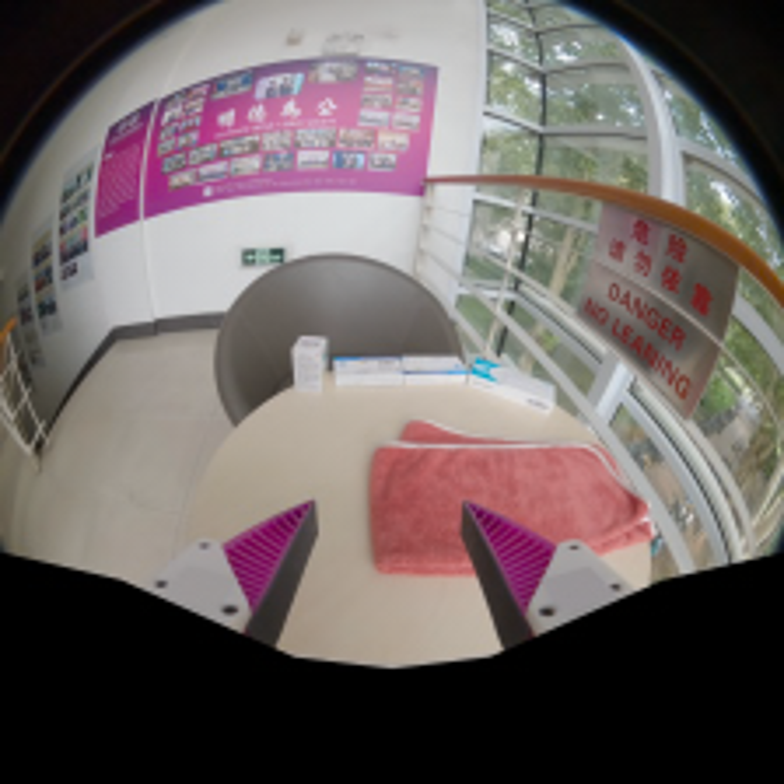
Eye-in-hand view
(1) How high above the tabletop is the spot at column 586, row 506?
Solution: Its height is 2.3 cm.
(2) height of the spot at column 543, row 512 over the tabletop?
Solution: It's 2.2 cm up.
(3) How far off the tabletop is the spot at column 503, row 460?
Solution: Its height is 2.8 cm.
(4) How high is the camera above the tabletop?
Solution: It's 28.8 cm up.
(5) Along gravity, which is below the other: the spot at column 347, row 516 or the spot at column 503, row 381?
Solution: It's the spot at column 347, row 516.
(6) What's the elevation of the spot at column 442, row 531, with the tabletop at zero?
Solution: Its height is 2.8 cm.
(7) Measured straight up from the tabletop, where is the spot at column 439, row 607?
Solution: It's 0.0 cm up.
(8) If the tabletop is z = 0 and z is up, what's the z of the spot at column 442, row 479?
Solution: It's 3.0 cm up.
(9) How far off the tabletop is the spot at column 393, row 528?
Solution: Its height is 2.4 cm.
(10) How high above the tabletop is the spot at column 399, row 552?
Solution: It's 2.6 cm up.
